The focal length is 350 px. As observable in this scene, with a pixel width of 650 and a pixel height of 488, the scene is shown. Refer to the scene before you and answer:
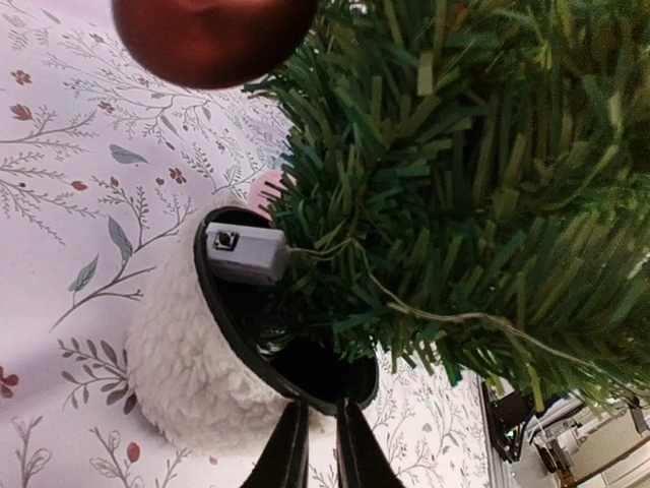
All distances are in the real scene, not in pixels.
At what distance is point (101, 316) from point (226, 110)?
0.363 meters

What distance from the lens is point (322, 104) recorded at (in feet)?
0.323

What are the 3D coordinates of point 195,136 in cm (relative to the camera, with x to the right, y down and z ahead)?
(-12.2, -9.9, 31.0)

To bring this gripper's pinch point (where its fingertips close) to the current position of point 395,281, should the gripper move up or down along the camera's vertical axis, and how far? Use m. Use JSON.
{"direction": "up", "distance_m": 0.040}

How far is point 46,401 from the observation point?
0.087m

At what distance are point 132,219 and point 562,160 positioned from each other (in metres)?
0.203

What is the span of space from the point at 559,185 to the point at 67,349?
0.556ft

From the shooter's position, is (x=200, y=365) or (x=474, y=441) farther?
(x=474, y=441)

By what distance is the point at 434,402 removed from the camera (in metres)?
0.362

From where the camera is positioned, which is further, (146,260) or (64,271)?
(146,260)

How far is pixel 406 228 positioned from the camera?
0.090m

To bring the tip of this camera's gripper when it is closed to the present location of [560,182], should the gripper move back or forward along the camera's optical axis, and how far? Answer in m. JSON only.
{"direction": "back", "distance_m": 0.027}

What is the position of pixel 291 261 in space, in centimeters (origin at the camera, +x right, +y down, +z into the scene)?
(-1.0, 0.7, 11.3)

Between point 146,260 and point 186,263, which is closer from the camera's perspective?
point 186,263

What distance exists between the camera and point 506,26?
62 millimetres

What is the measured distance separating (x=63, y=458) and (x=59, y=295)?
68 millimetres

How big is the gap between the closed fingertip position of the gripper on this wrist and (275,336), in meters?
0.039

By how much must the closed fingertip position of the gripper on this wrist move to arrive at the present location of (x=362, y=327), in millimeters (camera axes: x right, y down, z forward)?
(13, -23, 16)

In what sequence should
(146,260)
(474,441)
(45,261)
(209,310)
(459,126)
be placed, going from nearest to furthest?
(459,126)
(209,310)
(45,261)
(146,260)
(474,441)

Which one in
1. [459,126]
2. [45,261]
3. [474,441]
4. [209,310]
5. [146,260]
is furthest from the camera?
[474,441]

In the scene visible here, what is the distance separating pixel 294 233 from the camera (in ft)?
0.390

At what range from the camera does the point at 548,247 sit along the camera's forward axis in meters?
0.069

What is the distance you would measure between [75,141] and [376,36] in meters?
0.193

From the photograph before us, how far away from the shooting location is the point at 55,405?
0.292ft

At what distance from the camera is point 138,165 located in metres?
0.214

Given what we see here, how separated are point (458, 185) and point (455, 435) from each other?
1.257ft

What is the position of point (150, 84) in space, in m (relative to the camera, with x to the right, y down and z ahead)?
(-0.172, -0.156, 0.297)
